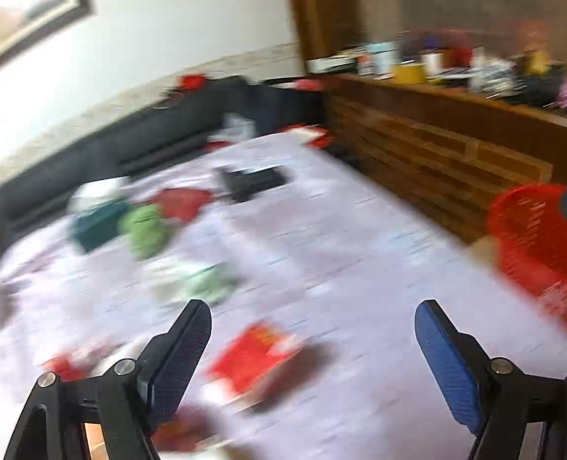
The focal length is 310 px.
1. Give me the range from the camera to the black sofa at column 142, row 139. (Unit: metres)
1.388 m
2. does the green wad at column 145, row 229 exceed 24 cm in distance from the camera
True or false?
true
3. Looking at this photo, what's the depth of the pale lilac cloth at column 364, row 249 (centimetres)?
35.1 cm
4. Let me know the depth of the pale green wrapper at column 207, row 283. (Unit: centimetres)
32.7 cm
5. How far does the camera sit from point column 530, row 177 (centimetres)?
49.8 cm
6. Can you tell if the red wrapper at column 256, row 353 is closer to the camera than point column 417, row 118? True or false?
true
